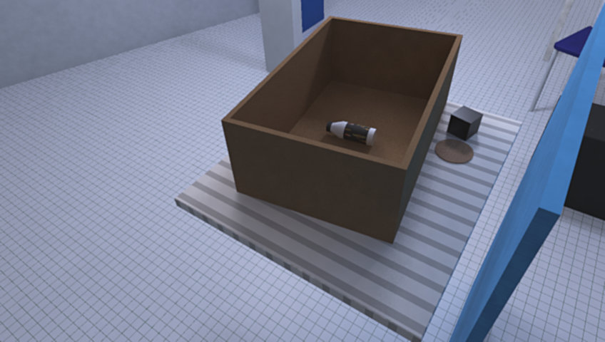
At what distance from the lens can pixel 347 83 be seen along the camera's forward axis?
134.7 centimetres

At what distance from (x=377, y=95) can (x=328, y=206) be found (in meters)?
0.557

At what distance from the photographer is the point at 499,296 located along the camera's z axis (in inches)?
20.10

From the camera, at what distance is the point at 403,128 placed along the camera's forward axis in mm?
1151

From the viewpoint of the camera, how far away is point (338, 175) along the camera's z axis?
0.794 m

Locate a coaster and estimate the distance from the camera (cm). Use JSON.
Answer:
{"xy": [454, 151], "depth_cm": 106.6}

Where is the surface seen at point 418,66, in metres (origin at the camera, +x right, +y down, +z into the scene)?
(0.351, -0.317, 1.198)

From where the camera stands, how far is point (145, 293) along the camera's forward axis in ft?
5.671

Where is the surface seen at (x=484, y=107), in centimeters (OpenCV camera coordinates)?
(122.1, -42.8, 264.9)

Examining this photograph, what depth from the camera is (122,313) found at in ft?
5.459

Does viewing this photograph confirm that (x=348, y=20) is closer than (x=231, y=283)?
Yes

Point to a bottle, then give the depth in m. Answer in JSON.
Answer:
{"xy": [352, 132], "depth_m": 1.084}

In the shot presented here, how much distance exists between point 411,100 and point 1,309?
188.7 cm

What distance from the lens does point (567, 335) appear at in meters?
1.518

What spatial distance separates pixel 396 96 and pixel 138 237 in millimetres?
1427

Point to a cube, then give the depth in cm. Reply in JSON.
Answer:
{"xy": [464, 122], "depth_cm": 107.4}

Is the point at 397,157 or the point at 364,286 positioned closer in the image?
the point at 364,286

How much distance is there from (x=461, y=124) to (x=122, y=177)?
1.909m

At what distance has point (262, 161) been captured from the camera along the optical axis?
0.871 m
